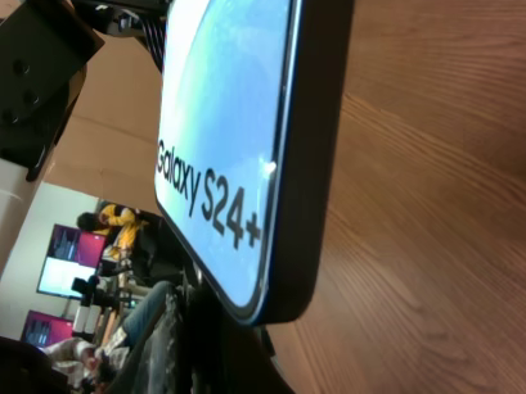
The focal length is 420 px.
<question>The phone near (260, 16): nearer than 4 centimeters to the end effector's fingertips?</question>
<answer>nope</answer>
